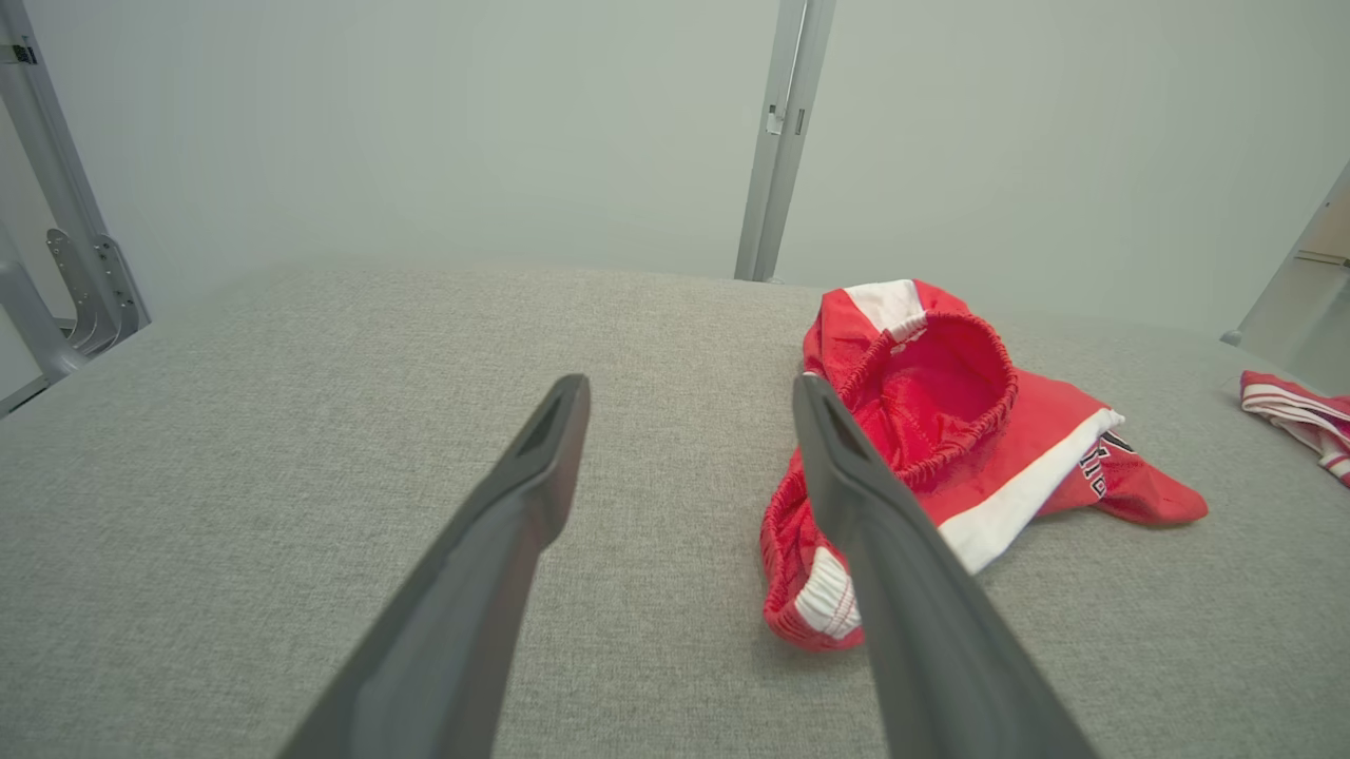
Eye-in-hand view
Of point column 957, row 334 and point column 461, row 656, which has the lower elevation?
Point column 957, row 334.
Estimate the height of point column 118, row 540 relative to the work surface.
0 mm.
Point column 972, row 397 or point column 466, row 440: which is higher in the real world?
Point column 972, row 397.
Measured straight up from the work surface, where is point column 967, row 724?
145 mm.
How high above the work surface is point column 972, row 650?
146 mm.
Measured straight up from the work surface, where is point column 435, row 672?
138 mm.
